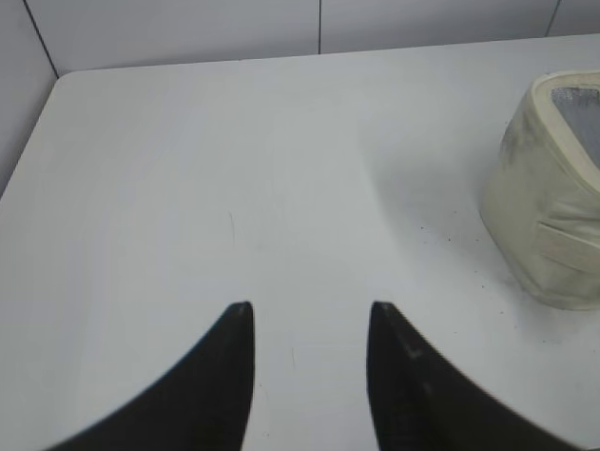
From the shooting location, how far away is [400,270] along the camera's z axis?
437 mm

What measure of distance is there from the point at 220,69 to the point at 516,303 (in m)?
0.502

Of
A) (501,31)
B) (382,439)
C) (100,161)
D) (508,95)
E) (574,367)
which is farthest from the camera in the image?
(501,31)

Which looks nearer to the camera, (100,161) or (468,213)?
(468,213)

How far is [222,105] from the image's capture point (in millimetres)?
621

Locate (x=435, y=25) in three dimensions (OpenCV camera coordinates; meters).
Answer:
(0.218, -0.324, 0.752)

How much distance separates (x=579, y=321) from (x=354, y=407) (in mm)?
207

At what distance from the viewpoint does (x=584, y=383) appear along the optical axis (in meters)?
0.364

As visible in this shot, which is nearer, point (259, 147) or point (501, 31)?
point (259, 147)

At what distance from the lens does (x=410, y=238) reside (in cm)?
46.2

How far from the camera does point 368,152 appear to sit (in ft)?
1.804

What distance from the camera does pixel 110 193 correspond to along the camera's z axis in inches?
20.18

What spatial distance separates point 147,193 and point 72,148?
5.29 inches

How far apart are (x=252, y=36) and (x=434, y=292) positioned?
49.8cm

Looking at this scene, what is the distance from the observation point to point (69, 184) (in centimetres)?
52.5

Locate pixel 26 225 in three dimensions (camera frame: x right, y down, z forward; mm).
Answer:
(-281, 0, 485)

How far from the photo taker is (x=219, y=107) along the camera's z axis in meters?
0.618

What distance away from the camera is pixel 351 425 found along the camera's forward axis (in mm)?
346

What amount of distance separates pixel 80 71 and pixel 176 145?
0.248 meters

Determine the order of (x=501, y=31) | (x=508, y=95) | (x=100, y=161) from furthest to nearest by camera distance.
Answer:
(x=501, y=31) → (x=508, y=95) → (x=100, y=161)

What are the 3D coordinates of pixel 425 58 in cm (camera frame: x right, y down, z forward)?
(18.5, -24.6, 68.6)

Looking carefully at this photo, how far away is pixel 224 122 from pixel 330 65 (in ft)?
0.641

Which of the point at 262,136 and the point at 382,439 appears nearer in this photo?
the point at 382,439
